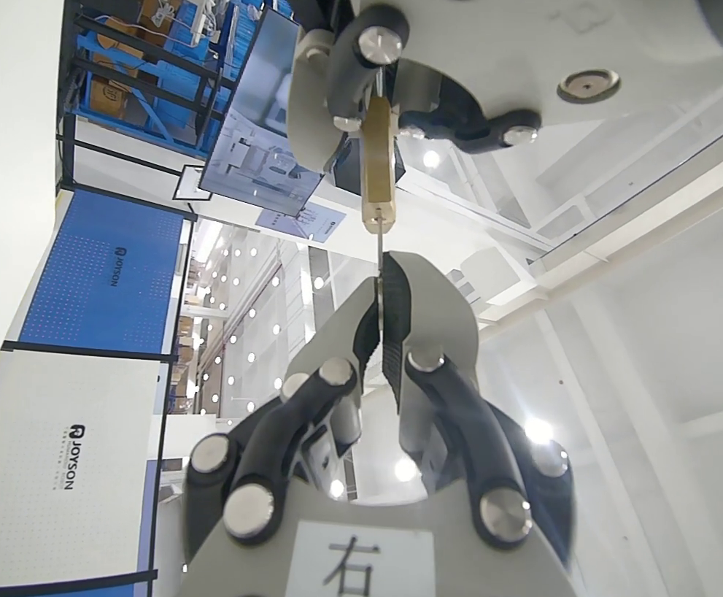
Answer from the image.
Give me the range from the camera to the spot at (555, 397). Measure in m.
approximately 4.28 metres
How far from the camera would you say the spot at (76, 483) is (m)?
approximately 2.08 metres
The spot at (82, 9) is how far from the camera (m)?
approximately 1.57 metres
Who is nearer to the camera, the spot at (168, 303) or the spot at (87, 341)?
the spot at (87, 341)
